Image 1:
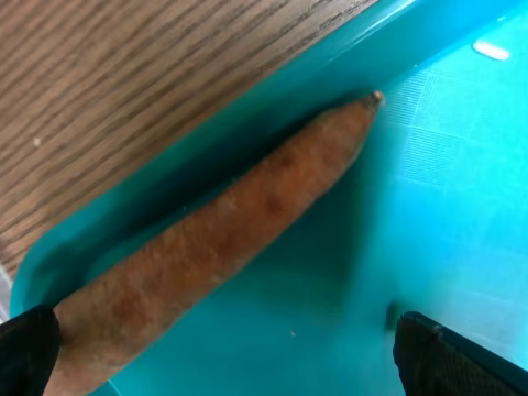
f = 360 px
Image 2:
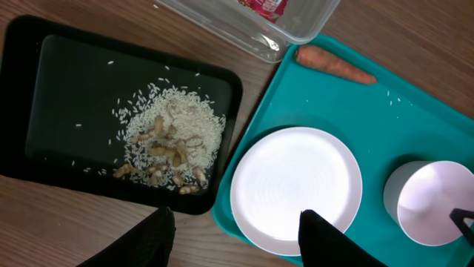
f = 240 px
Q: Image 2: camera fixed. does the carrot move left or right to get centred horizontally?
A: Left
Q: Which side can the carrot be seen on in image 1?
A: Left
